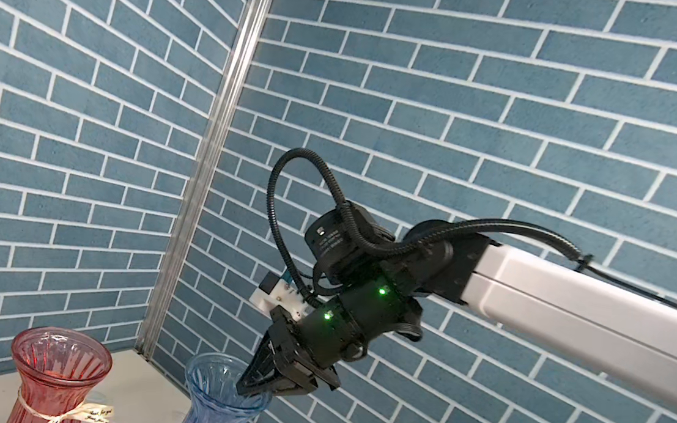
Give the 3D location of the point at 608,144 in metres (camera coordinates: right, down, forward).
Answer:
(0.328, -0.069, 0.668)

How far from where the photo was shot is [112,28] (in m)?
0.601

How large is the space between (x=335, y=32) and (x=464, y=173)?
0.329 m

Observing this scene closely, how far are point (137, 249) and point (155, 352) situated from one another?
0.259 m

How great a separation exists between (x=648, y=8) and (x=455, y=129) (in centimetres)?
22.6

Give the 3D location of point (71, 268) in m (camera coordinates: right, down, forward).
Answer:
(-0.476, 0.088, 0.641)

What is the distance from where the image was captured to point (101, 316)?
2.414 feet

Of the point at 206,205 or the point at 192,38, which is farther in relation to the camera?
the point at 206,205

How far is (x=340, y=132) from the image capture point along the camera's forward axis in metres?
0.792

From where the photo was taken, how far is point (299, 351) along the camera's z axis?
0.388m

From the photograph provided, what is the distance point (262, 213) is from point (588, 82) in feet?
1.666

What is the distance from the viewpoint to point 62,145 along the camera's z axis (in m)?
0.570

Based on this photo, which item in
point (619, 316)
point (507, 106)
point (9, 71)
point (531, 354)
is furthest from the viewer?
point (507, 106)

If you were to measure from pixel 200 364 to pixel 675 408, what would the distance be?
0.384 metres

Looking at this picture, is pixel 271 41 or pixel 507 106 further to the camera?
pixel 271 41

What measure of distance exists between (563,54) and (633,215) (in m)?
0.218

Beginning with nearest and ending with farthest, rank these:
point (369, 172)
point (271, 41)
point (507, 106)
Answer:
point (507, 106) < point (369, 172) < point (271, 41)

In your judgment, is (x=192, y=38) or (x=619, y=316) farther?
(x=192, y=38)

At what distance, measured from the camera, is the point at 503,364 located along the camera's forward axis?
26.27 inches

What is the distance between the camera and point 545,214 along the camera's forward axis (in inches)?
26.71

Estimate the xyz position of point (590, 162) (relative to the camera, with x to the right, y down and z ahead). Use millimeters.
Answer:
(313, -49, 672)

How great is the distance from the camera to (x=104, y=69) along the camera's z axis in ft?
1.985

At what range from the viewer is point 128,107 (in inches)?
26.17
